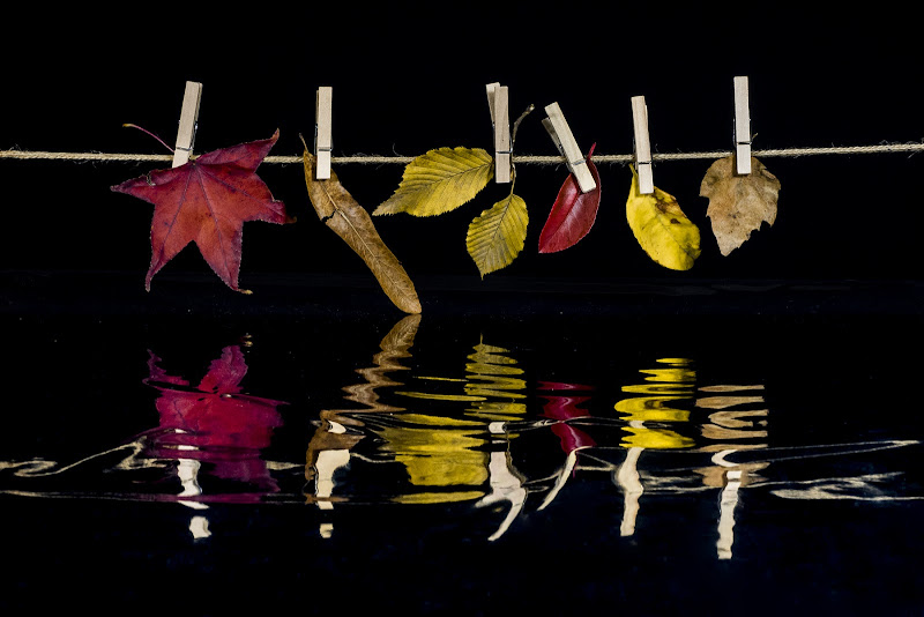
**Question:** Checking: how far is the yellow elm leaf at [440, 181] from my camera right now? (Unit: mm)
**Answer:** 1082 mm

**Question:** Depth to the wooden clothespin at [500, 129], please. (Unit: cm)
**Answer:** 107.4 cm

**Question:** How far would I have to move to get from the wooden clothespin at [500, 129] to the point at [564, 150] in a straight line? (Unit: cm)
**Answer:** 4.8 cm

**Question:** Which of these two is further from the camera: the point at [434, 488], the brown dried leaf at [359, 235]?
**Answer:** the brown dried leaf at [359, 235]

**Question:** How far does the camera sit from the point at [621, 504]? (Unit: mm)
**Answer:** 799 mm

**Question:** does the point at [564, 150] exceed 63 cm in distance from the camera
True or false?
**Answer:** true

